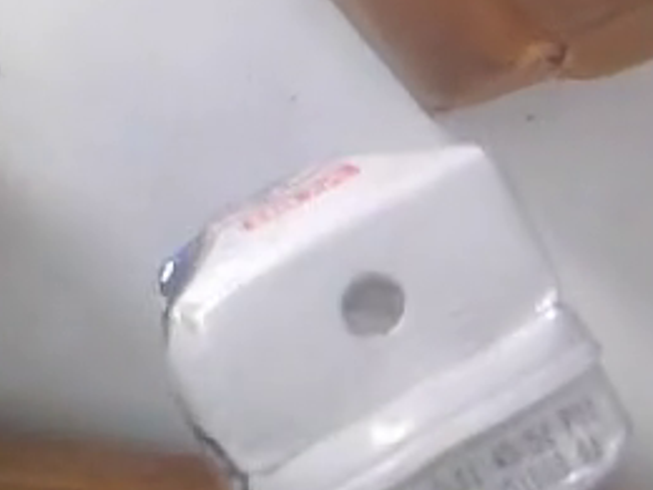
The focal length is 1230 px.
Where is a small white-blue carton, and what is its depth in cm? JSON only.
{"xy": [375, 373], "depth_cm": 14.2}
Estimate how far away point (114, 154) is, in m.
0.24
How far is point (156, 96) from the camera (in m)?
0.25
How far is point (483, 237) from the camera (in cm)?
14.3
